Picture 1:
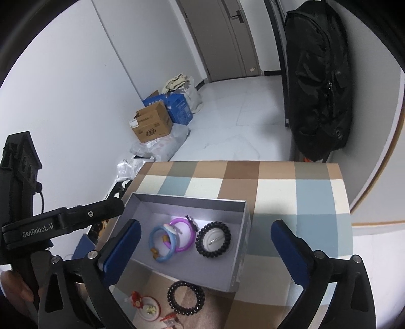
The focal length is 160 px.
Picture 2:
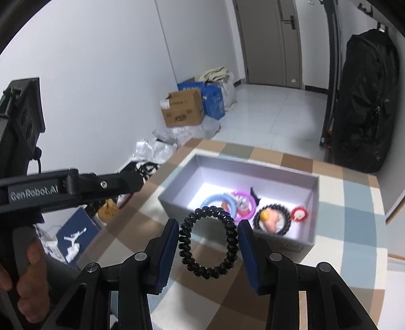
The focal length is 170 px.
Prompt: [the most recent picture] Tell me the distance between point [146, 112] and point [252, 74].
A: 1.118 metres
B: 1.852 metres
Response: B

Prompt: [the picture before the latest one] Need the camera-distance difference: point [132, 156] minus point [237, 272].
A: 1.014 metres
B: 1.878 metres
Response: A

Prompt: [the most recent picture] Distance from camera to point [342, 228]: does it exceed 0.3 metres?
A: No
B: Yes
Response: A

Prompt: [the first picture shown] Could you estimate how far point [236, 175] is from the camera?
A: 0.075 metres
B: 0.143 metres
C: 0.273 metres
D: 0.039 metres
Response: C

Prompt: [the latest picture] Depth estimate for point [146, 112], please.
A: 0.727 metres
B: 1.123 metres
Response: B

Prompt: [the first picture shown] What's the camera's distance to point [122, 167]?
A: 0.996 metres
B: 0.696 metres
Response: A

